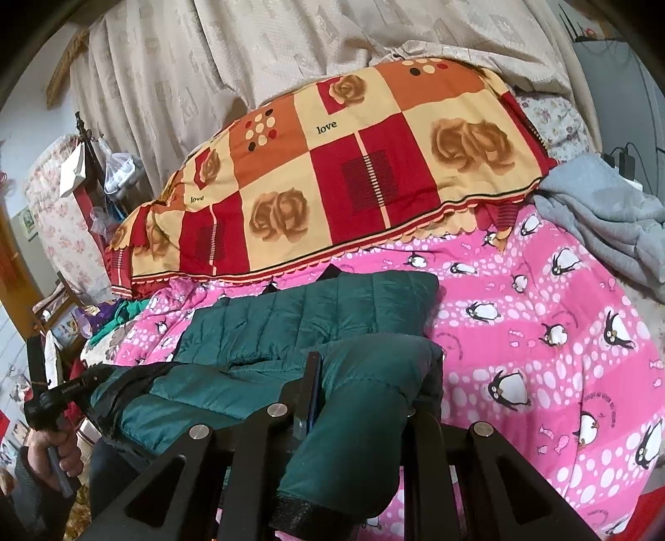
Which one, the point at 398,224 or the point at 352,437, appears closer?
the point at 352,437

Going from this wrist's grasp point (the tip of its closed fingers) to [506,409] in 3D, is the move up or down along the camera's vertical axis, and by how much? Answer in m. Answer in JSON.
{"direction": "down", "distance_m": 0.083}

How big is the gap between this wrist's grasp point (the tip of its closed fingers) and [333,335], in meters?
0.181

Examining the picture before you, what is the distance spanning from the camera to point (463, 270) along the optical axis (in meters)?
0.440

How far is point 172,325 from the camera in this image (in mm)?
691

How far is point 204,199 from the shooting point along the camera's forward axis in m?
0.777

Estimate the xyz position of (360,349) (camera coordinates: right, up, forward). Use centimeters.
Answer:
(1.1, -2.3, 10.8)

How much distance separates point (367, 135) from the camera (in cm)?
54.5

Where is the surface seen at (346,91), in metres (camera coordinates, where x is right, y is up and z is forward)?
(0.029, 0.550, 0.532)

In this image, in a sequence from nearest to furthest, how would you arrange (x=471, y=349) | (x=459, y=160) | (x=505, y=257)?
(x=471, y=349)
(x=505, y=257)
(x=459, y=160)

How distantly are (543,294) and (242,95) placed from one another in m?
1.058

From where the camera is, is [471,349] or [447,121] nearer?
[471,349]

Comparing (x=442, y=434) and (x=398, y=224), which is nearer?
(x=442, y=434)

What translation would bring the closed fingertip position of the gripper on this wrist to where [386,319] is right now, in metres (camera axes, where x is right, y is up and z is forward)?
(0.059, 0.007, 0.169)

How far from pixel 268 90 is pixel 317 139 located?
0.366 meters

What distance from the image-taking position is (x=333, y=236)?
2.024 feet

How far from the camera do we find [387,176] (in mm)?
543

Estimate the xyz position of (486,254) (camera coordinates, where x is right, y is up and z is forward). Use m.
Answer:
(0.310, 0.082, 0.457)

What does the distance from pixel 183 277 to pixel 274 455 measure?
2.736 ft

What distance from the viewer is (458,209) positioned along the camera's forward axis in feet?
1.597

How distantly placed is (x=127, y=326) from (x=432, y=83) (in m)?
1.132

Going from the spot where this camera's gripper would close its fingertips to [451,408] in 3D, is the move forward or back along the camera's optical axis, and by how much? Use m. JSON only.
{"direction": "forward", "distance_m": 0.105}

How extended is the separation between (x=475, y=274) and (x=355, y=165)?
0.380m

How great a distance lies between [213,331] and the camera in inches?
15.00

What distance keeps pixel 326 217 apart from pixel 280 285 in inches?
8.53

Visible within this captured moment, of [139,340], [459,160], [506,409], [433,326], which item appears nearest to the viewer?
[506,409]

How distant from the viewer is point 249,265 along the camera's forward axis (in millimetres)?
727
